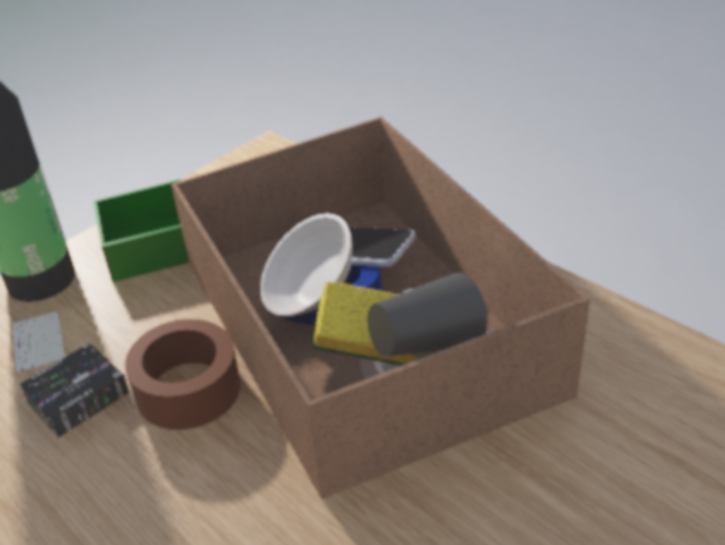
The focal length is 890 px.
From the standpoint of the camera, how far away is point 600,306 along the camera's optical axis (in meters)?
0.95

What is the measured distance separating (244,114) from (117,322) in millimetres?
1973

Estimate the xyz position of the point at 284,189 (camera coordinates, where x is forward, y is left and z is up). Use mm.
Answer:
(1043, 91, 97)

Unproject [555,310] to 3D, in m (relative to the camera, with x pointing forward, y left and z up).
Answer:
(0.773, -0.160, -0.032)

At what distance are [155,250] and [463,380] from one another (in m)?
0.43

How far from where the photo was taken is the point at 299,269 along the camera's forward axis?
93.5 centimetres

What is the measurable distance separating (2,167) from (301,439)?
1.439ft

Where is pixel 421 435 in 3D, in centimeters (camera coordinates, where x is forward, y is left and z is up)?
(78.7, -5.1, -14.3)

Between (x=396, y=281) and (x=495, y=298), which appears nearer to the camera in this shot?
(x=495, y=298)

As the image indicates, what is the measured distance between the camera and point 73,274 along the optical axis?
3.415ft

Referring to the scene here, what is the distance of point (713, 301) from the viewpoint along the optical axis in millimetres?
2036

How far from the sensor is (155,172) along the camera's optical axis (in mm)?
2622

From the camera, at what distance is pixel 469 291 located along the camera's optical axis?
2.540 feet

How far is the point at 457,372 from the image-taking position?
0.76 metres

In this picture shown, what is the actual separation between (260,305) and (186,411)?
0.19m

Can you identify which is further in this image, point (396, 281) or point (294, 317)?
point (396, 281)

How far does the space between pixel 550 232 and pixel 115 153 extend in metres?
1.34

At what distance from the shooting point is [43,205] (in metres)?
0.96

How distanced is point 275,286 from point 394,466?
23.6 cm

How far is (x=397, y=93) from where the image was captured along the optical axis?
2888mm
